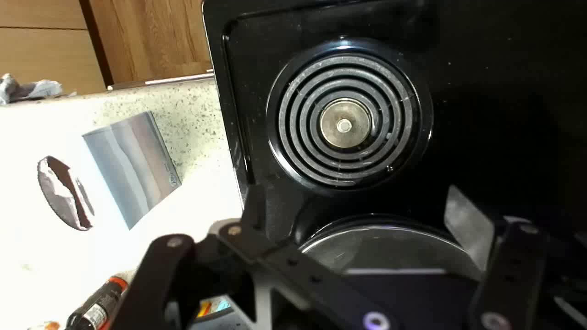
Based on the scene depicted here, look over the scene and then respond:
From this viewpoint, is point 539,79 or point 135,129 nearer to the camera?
point 539,79

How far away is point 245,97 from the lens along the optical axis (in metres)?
0.386

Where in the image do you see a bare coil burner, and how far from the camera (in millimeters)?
[344, 119], 366 millimeters

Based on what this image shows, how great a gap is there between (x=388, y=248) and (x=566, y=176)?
204mm

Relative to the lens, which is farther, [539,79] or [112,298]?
[112,298]

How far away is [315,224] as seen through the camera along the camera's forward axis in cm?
43.4

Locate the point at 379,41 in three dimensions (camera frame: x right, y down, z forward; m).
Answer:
(0.086, -0.127, 0.344)

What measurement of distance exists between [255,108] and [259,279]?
313mm

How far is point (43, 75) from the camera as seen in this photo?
1.179 m

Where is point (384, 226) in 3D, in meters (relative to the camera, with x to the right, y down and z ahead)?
(0.102, 0.069, 0.383)

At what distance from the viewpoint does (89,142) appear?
0.373 m

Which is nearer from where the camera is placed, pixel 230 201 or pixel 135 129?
pixel 135 129

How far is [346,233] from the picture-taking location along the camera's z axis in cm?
37.5

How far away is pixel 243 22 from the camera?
0.359 metres

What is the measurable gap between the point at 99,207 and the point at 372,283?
0.402m

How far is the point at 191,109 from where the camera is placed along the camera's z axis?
0.451 m

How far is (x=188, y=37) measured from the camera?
138.1 centimetres

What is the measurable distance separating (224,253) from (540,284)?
89 millimetres
